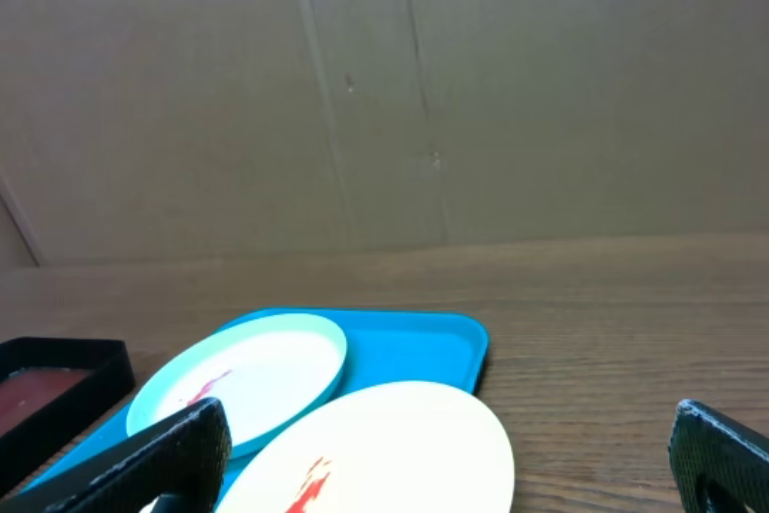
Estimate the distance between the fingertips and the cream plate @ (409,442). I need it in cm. 24.3
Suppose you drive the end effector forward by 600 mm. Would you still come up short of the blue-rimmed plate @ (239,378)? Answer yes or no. No.
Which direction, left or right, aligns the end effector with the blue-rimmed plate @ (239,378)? left
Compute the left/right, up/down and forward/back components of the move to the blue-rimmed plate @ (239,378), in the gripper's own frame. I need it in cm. 19.7 left, 21.4 down, 27.2 forward
